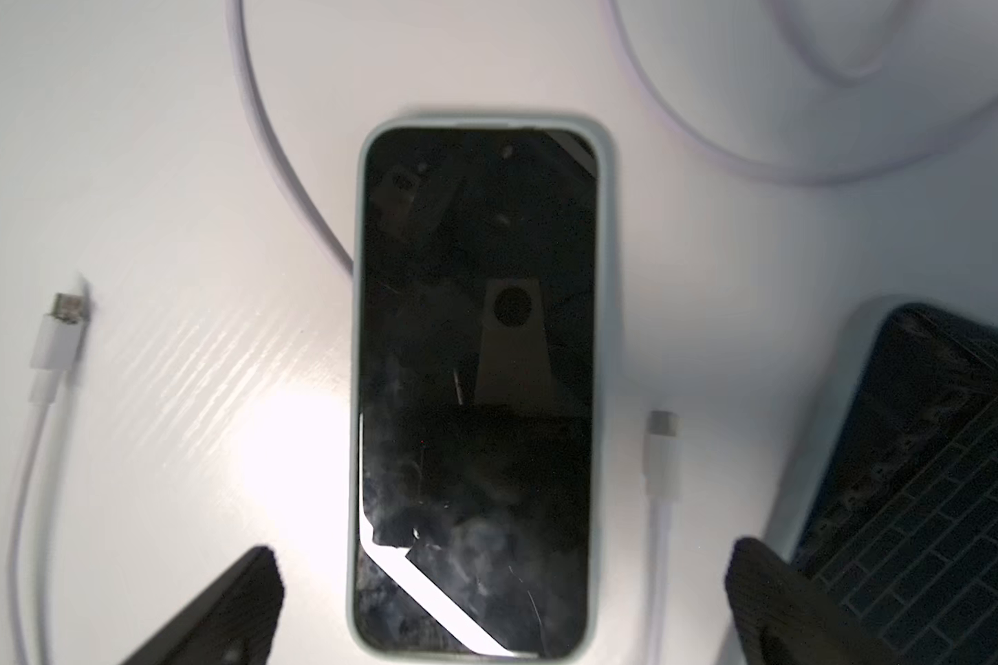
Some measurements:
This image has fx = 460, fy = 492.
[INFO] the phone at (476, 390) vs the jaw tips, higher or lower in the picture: higher
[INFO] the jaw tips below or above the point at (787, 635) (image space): above
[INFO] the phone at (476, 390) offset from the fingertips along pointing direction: 0.052 metres
